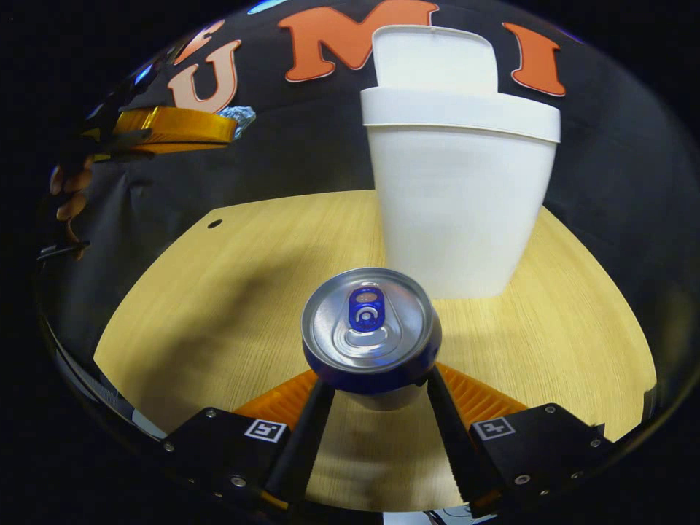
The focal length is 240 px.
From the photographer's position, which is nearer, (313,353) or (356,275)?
(313,353)

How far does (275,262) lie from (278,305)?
112 millimetres

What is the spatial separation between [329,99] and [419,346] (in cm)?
58.9

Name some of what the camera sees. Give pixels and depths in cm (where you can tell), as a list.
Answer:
- blue pop can (369, 328): 8.7 cm
- light wooden desktop (200, 306): 31.5 cm
- bin (458, 197)

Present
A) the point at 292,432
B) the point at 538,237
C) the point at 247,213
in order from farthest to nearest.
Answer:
1. the point at 247,213
2. the point at 538,237
3. the point at 292,432

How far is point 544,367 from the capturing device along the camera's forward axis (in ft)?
0.55

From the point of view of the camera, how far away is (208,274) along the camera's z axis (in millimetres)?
387

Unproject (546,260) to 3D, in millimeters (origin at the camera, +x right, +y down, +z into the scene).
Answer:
(333, -7, 295)

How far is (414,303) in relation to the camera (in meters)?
0.09

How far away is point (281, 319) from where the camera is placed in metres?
0.29

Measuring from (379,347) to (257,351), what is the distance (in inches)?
8.63

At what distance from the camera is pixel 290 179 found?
2.042 feet

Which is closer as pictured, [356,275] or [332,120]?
[356,275]

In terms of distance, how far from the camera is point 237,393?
19.4 centimetres

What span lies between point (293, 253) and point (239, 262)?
11.2 centimetres

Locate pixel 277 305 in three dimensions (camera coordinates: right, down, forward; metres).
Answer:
(-0.102, 0.066, 0.308)

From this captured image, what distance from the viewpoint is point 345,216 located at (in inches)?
19.36

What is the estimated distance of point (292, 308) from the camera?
300 millimetres
